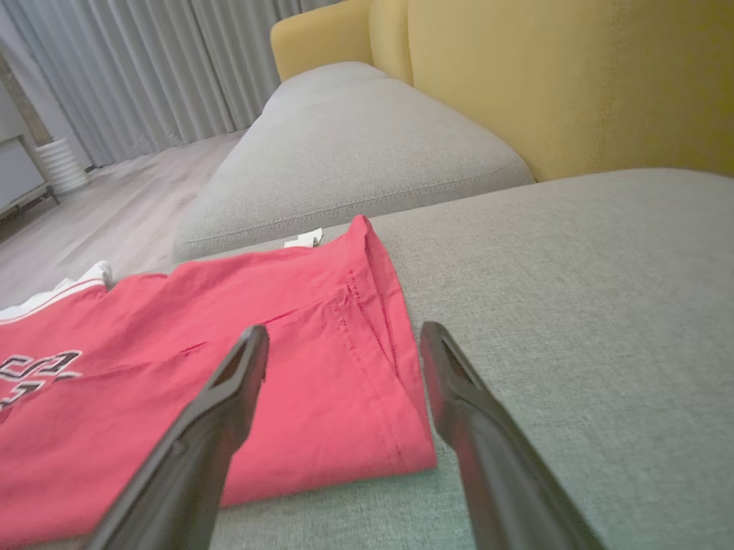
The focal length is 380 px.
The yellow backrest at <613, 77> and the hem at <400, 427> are 19 in apart.
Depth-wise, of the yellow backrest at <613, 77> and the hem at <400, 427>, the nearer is the hem.
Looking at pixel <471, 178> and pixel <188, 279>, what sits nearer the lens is pixel <188, 279>.
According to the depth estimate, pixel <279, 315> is 9 in from the camera.
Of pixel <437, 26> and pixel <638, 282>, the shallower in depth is pixel <638, 282>.
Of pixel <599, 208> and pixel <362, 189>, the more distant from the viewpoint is pixel <362, 189>.
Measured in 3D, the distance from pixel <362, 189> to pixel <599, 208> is 12 in.
